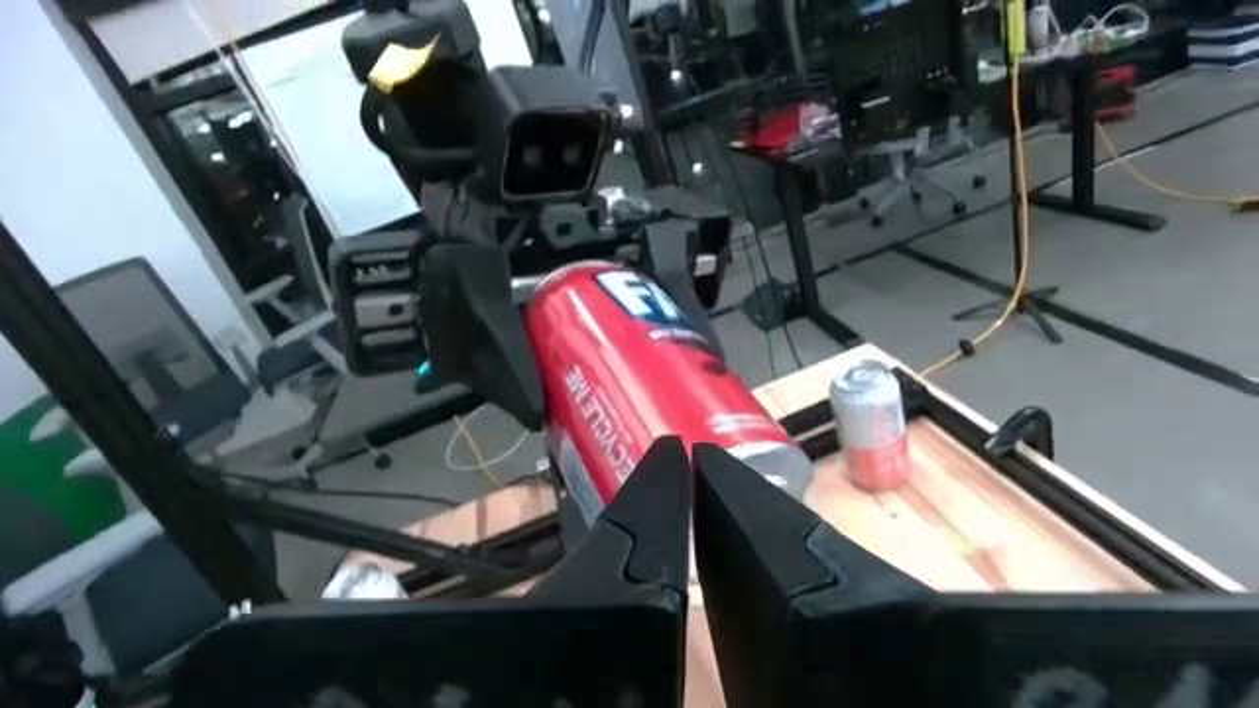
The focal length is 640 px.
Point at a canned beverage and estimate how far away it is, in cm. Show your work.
Position in the image: (868, 406)
Opposite edges: (857, 364), (887, 490)
Size in the image = sqrt((887 - 857)^2 + (490 - 364)^2) = 130 px
Physical size ≈ 13.2 cm
Depth = focal length * physical size / size in the image = 640 * 13.2 / 130 = 65.0 cm
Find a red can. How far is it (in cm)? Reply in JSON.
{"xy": [640, 384], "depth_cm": 19.0}
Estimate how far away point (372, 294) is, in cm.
24.7
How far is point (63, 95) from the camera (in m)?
2.72
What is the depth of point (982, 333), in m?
2.36
